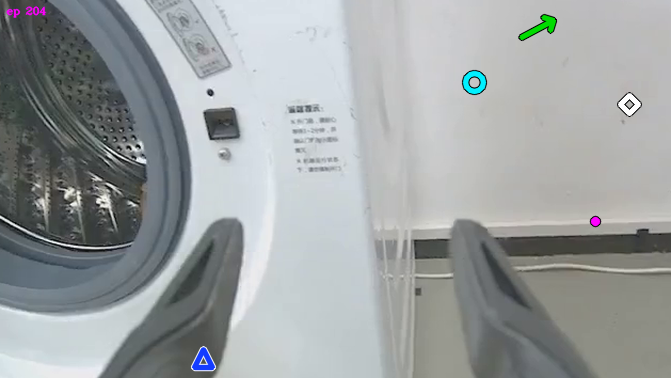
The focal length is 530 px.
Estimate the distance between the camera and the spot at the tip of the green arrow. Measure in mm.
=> 773
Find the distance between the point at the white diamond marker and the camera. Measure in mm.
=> 806
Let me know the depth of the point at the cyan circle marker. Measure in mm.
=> 833
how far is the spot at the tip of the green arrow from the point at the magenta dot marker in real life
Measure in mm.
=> 352
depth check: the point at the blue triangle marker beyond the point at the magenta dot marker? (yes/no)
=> No
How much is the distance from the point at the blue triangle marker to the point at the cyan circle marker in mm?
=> 811
